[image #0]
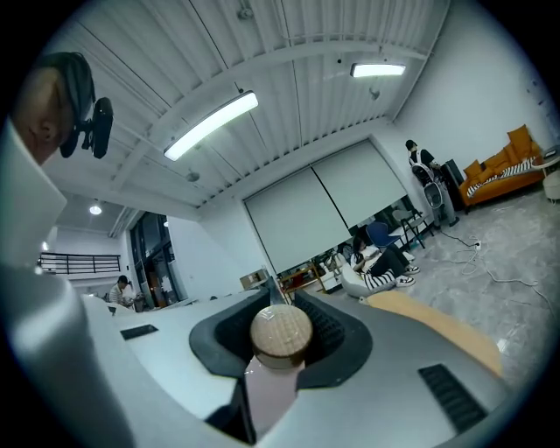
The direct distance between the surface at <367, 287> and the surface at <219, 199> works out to 327 centimeters.
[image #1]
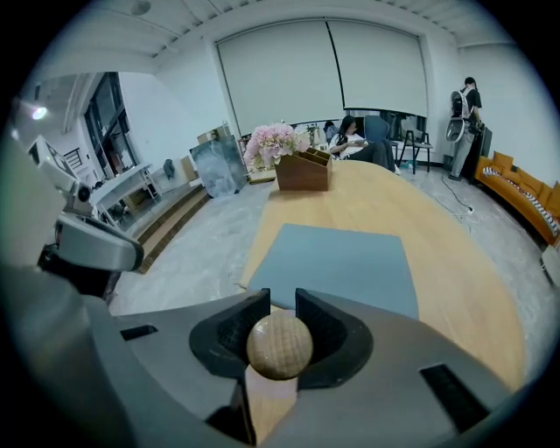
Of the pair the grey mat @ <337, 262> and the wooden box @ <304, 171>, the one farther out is the wooden box.
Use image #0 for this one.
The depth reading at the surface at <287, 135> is 215 centimeters.
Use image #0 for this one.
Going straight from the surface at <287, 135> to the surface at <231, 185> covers 161 centimeters.
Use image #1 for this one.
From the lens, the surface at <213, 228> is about 123 centimeters away.
